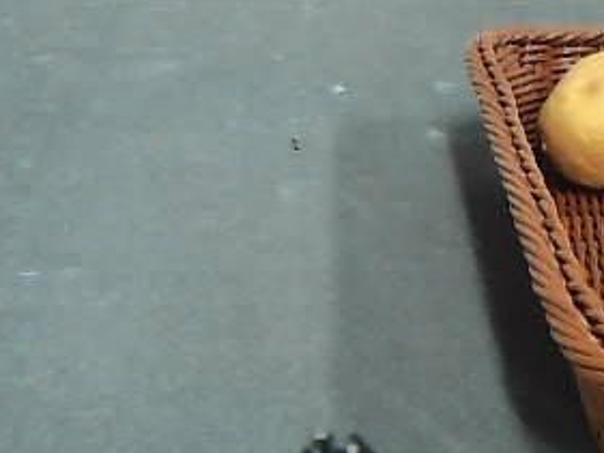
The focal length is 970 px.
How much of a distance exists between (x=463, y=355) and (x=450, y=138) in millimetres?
190

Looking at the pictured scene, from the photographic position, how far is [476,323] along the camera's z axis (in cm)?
36.5

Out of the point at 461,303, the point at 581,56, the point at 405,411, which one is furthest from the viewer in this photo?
the point at 581,56

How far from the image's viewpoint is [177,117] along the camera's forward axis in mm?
531

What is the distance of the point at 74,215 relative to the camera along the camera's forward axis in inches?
17.03

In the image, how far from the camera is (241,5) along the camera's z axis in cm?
70.9

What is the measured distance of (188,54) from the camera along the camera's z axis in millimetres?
620

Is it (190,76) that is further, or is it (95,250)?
(190,76)

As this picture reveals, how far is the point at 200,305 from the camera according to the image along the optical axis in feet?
1.22

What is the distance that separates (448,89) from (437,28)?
4.45 inches

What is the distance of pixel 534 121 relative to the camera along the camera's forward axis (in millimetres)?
468

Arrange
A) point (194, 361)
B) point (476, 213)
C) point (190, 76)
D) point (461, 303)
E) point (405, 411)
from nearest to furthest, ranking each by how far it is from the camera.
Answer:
point (405, 411) < point (194, 361) < point (461, 303) < point (476, 213) < point (190, 76)

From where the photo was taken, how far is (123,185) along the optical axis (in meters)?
0.46

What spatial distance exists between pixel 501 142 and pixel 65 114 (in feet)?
0.85

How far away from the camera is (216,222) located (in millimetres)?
431

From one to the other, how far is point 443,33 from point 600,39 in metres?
0.20

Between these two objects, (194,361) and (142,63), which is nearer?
(194,361)

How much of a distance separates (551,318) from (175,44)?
415 mm

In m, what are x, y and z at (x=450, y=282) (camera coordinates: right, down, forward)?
(0.060, 0.022, 0.389)

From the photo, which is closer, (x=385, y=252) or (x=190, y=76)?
(x=385, y=252)

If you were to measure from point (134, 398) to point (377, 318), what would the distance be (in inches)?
3.82

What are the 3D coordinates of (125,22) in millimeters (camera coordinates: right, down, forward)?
(-118, -137, 671)

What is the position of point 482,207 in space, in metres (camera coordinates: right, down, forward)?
(0.083, -0.009, 0.446)
